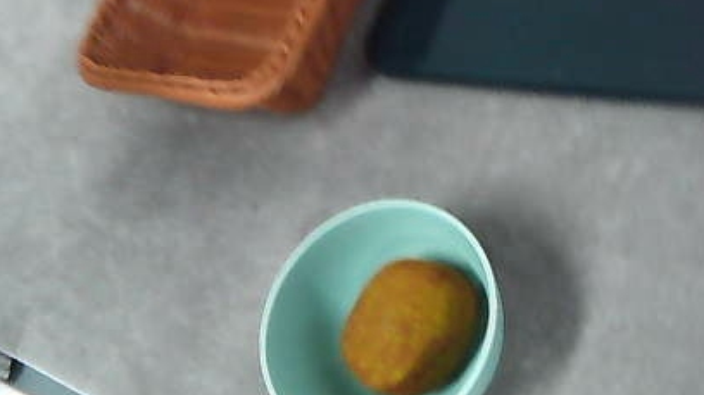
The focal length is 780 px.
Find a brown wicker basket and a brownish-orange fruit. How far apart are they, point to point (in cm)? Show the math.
Brown wicker basket: at (228, 4), depth ≈ 54.8 cm
Brownish-orange fruit: at (413, 325), depth ≈ 35.3 cm
Difference in the image plane ≈ 24.9 cm
Depth difference = 54.8 − 35.3 = 19.5 cm
Distance = √(difference in the image plane² + depth difference²) = √(24.9² + 19.5²) = 31.6 cm
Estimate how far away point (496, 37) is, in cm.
42.9
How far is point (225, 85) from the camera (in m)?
0.440
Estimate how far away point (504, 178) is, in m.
0.405
